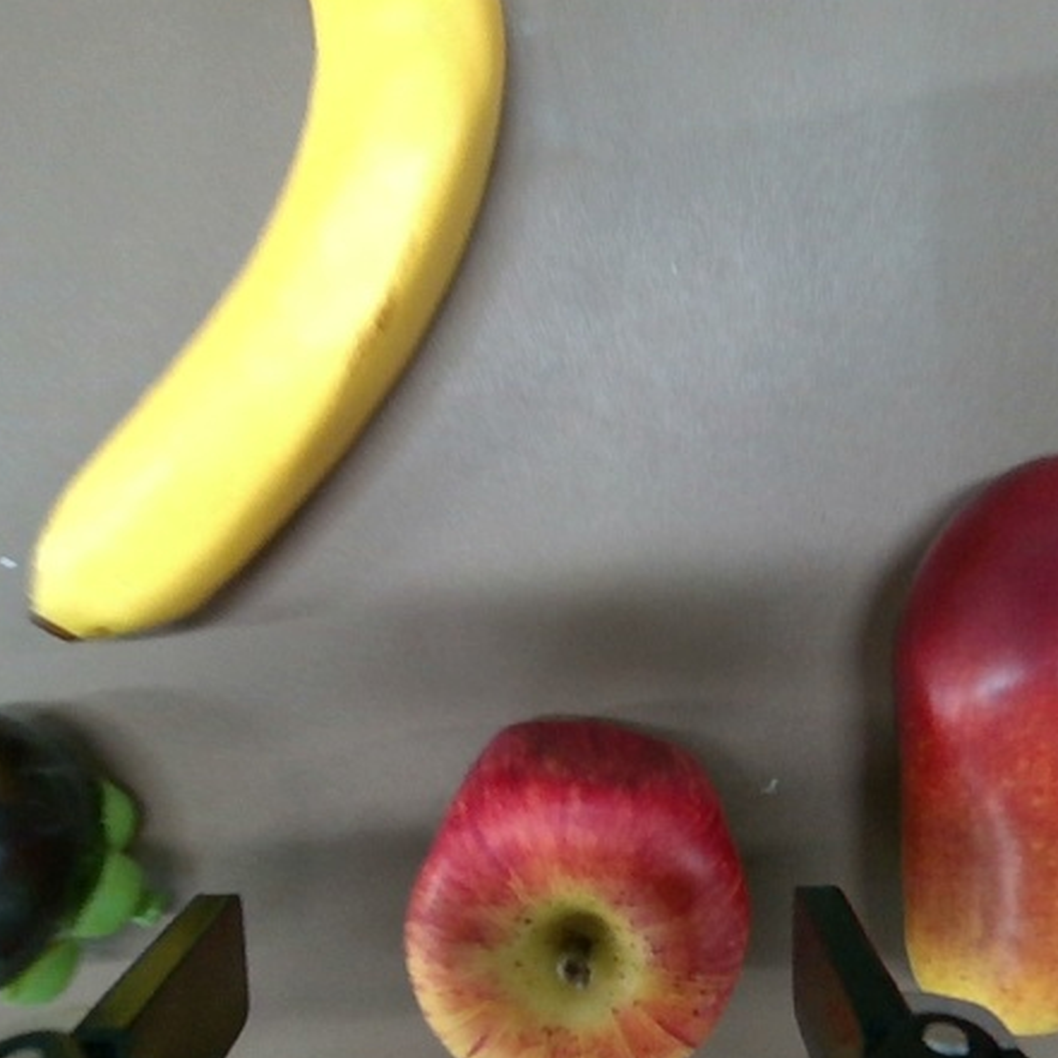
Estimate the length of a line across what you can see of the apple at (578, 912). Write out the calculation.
Physical size ≈ 6.1 cm
Endpoints: (425, 861), (739, 966)
Apparent size = √((739 − 425)² + (966 − 861)²) = 331 px
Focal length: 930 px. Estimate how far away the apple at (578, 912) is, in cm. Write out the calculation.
Depth = focal length × physical size / apparent size = 930 × 6.1 / 331 = 17.1 cm
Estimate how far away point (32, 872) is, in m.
0.189
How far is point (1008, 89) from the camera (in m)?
0.203
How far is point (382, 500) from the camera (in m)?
0.217
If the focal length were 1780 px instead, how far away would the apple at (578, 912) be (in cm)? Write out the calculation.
Depth = focal length × physical size / apparent size = 1780 × 6.1 / 331 = 32.8 cm
